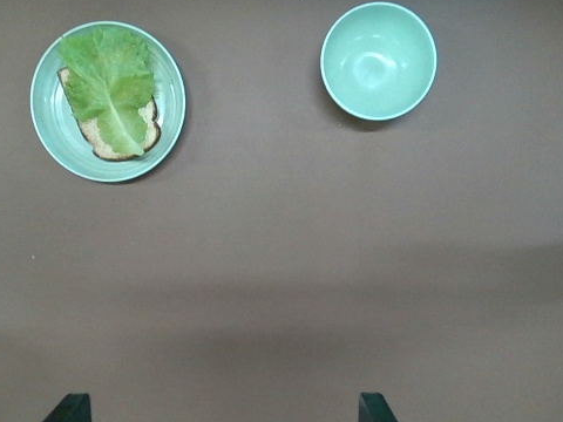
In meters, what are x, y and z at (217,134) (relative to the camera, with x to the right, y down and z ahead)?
(-0.084, -0.100, 0.595)

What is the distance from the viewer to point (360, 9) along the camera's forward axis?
547 millimetres

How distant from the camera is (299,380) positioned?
61.2 centimetres

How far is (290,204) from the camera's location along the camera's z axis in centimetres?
60.1

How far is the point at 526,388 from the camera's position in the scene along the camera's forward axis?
0.619 meters

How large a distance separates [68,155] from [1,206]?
0.407 ft

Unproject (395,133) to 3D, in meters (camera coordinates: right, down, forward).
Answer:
(0.146, -0.100, 0.600)

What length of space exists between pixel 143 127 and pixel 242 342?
31.2cm

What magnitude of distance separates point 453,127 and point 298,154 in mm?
202

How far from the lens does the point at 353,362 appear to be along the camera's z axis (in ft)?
2.010

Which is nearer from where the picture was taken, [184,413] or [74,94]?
[74,94]

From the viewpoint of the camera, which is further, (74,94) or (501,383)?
(501,383)

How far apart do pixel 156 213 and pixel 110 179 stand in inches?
2.87

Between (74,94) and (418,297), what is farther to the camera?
(418,297)

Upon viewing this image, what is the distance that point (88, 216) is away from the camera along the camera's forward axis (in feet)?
1.958

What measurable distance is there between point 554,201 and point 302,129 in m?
0.341

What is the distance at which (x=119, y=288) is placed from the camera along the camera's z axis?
1.975 feet

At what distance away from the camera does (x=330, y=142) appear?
0.599m

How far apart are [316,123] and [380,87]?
0.299 ft

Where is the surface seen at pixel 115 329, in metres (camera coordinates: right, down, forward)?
(-0.228, 0.164, 0.604)

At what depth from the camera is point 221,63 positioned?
23.29 inches
